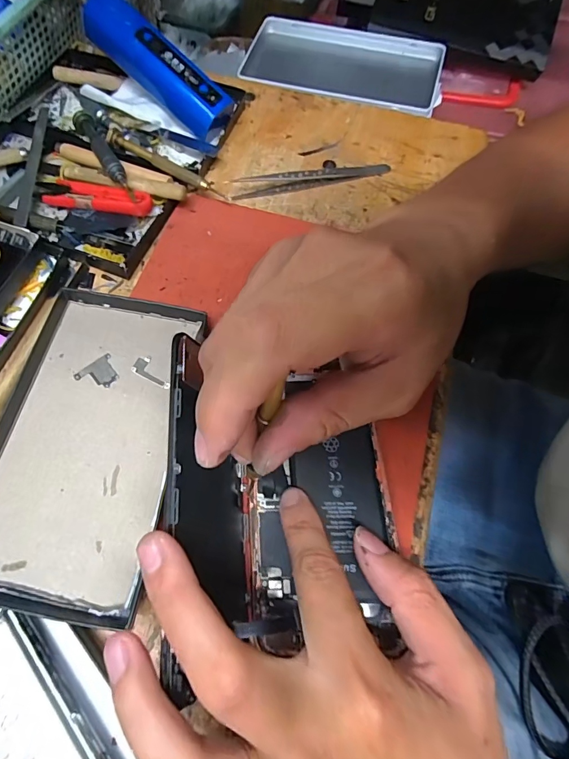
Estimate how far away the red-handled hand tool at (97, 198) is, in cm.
30.8
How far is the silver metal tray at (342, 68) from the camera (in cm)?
40.5
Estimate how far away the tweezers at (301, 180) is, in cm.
32.4
